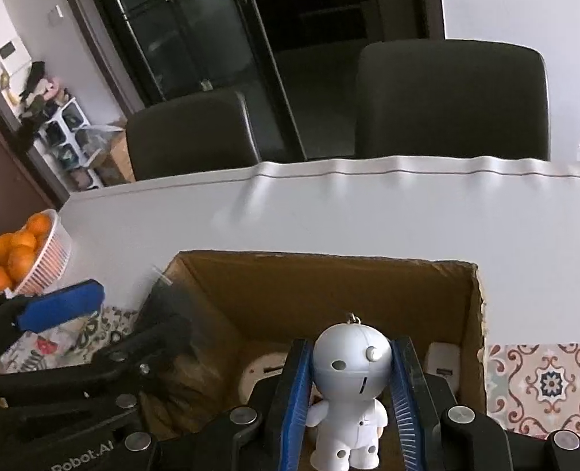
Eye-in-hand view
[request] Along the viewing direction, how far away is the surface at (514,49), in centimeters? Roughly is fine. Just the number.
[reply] 49
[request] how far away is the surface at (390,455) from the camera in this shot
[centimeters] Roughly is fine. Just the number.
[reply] 25
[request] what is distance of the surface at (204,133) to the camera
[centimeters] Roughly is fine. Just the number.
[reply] 68
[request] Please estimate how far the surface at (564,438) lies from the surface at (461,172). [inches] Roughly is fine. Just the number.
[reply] 18
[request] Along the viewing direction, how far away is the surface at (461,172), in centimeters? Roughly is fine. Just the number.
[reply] 46
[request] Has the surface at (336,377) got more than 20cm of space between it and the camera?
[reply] No
